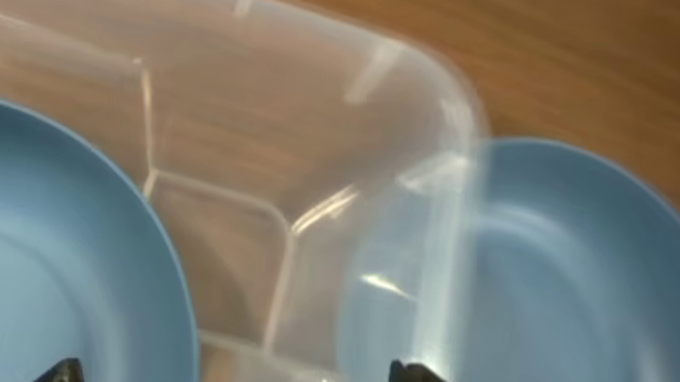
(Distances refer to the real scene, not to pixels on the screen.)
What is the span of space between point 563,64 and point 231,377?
10.77 inches

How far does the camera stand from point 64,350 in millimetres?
224

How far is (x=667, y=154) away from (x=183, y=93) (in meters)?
0.295

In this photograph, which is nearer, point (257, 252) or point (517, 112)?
point (257, 252)

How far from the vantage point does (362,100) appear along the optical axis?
0.561 ft

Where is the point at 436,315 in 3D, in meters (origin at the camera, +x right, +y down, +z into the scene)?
(0.023, 0.031, 0.145)

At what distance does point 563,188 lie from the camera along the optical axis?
300 mm

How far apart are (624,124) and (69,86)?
1.060ft

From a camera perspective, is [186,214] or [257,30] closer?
[257,30]

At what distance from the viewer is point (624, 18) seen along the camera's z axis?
396 mm

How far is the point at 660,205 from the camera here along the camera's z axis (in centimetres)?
29.4

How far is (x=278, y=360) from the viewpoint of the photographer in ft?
0.845

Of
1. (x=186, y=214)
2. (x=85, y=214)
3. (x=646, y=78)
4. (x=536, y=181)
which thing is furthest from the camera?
(x=646, y=78)

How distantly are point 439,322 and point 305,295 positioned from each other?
133 mm

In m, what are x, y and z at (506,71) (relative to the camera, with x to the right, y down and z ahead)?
(0.097, -0.072, 0.351)

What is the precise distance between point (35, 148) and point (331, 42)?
0.461 ft

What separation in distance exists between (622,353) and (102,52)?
30.9 cm

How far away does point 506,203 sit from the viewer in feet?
1.000

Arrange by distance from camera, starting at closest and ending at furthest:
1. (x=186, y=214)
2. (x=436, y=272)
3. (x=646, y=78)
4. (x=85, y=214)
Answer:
(x=436, y=272) < (x=85, y=214) < (x=186, y=214) < (x=646, y=78)

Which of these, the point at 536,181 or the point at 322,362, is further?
the point at 536,181

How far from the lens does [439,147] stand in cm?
15.9

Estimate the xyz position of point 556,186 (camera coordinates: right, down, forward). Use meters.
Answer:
(0.107, -0.002, 0.300)

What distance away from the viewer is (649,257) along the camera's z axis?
0.305 meters
